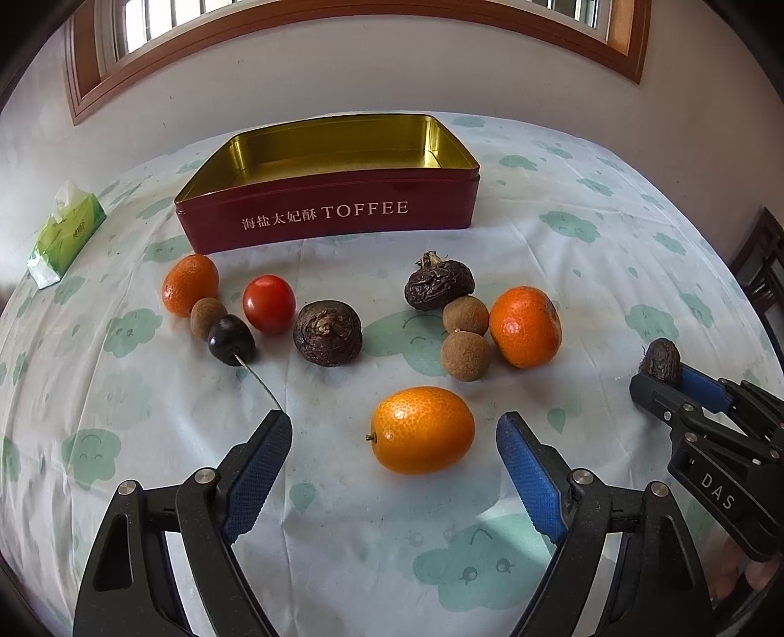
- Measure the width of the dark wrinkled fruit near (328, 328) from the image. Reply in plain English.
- That'd be about 3.4 cm.
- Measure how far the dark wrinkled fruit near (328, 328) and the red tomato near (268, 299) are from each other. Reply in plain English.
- 3.8 cm or so.
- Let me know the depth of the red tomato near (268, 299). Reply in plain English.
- About 14.5 cm.
